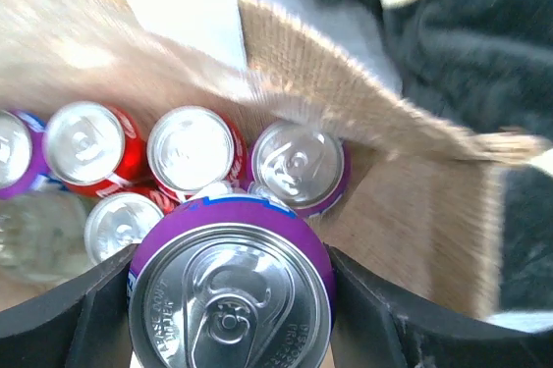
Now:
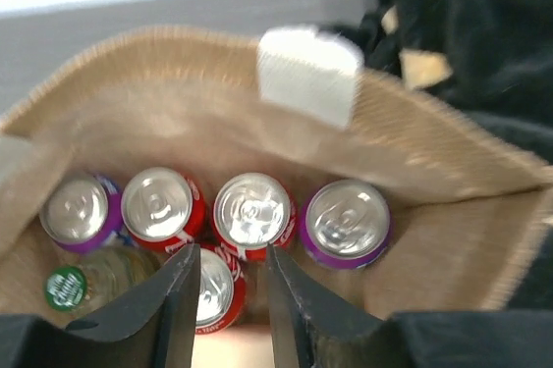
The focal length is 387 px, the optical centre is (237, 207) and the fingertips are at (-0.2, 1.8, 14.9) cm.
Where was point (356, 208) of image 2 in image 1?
[307, 151]
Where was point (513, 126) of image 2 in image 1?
[497, 48]
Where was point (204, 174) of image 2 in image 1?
[141, 108]
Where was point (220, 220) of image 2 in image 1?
[157, 162]
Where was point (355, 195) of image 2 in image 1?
[305, 137]
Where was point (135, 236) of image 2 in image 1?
[62, 180]
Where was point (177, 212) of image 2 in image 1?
[109, 153]
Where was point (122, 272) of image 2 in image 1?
[47, 221]
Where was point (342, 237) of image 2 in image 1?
[294, 184]
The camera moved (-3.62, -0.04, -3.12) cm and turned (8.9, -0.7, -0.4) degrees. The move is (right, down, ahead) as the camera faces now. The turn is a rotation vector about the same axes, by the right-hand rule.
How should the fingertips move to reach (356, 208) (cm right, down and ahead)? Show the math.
Match in image 1: (307, 151)
Lens distortion: small
Without the rotation = (307, 151) rotated by (-8.9, 0.7, 0.4) degrees = (311, 212)
Disparity in x = 311 - 356 = -45 px
Pixels from centre = 311 - 237 = 74 px
Depth = (focal length * move right - pixels from centre * move ahead) / disparity = (387 * (-3.62) - 74 * (-3.12)) / (-45) = (-1400.94 - (-230.88)) / (-45) = -1170.06 / (-45) = 26.0 cm
Right of the camera = (x - centre x) * depth / focal length = (356 - 237) * 26.0 / 387 = 8.0 cm
Down from the camera = (y - centre y) * depth / focal length = (208 - 207) * 26.0 / 387 = 0.1 cm
From the fingertips = (right, down, depth) - fingertips = (8.0, 0.1, 26.0) - (-0.2, 1.8, 14.9) = (8.2, -1.7, 11.1) cm
Between the fingers? no
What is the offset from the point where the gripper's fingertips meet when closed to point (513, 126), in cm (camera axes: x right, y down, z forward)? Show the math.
Match in image 1: (497, 48)
Lens distortion: small
Without the rotation = (497, 48) rotated by (-8.9, 0.7, 0.4) degrees = (492, 115)
Disparity in x = 492 - 513 = -21 px
Pixels from centre = 492 - 237 = 255 px
Depth = (focal length * move right - pixels from centre * move ahead) / disparity = (387 * (-3.62) - 255 * (-3.12)) / (-21) = (-1400.94 - (-795.6)) / (-21) = -605.34 / (-21) = 28.8 cm
Right of the camera ~ 20.8 cm
Down from the camera ~ -6.2 cm
From the fingertips = (right, down, depth) - fingertips = (20.8, -6.2, 28.8) - (-0.2, 1.8, 14.9) = (21.0, -8.0, 13.9) cm
Between the fingers? no
